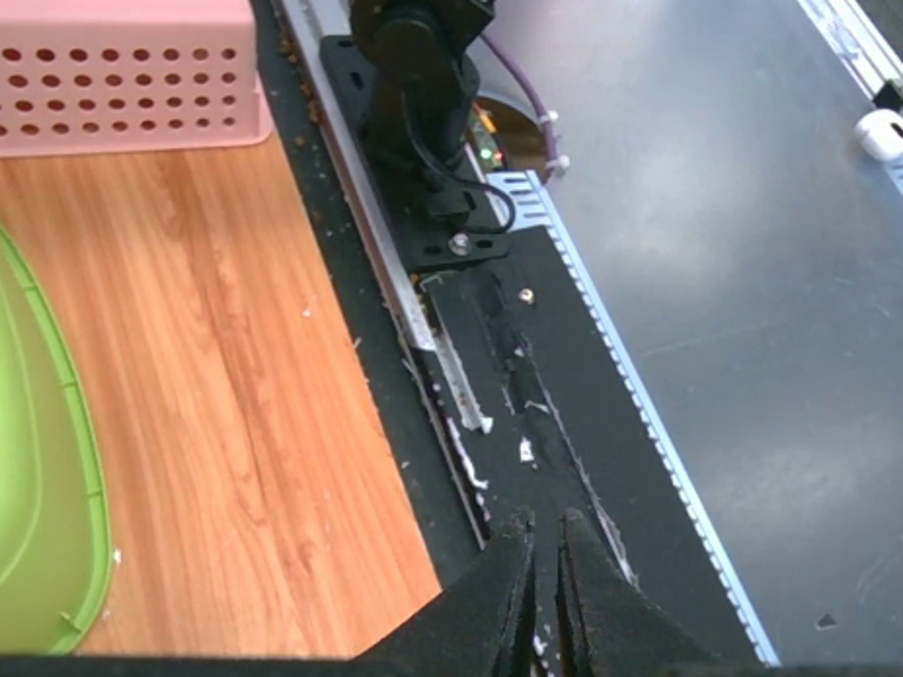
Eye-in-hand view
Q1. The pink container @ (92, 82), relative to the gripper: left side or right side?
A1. Left

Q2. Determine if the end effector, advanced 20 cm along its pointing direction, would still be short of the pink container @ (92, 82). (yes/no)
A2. Yes

